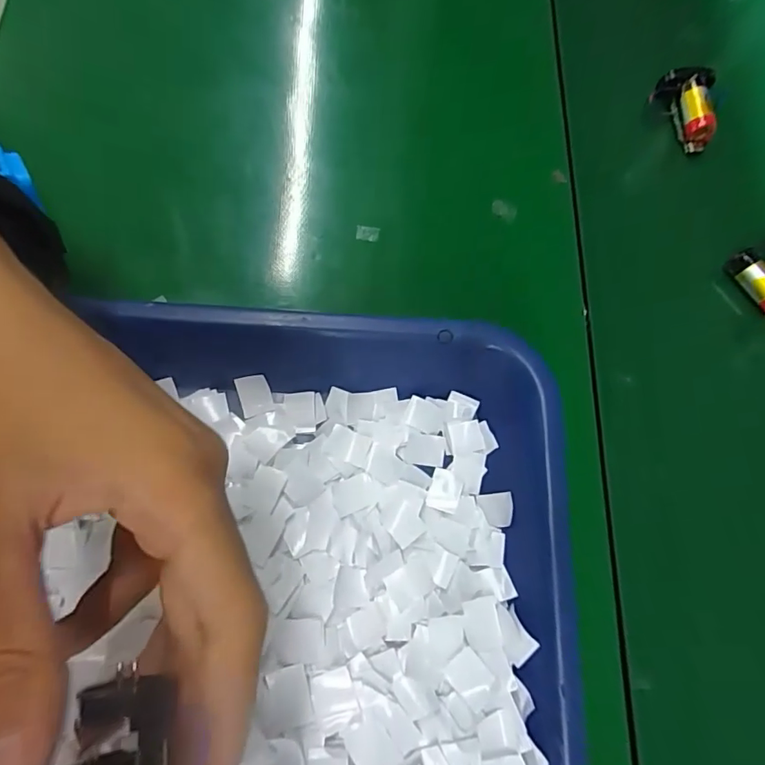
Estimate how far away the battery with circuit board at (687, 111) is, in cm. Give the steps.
Edges: (685, 67), (685, 155)
Real size: about 5.5 cm
Apparent size = 155 - 67 = 88 px
Focal length: about 500 px
Depth = focal length * real size / apparent size = 500 * 5.5 / 88 = 31.2 cm
